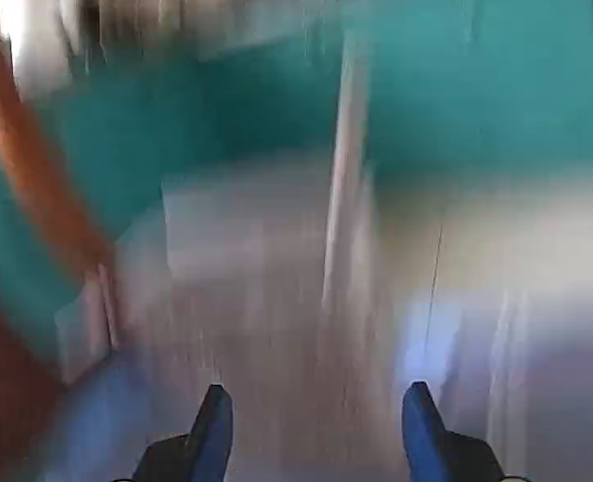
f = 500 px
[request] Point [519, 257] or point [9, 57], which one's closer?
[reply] Point [9, 57]
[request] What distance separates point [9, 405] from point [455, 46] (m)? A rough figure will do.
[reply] 1.41 meters
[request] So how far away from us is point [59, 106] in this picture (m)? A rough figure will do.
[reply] 1.00 meters
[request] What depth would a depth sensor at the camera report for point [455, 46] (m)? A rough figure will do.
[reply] 1.34 meters
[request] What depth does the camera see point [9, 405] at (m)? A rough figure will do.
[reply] 0.31 meters
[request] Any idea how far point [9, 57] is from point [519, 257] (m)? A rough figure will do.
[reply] 1.15 meters
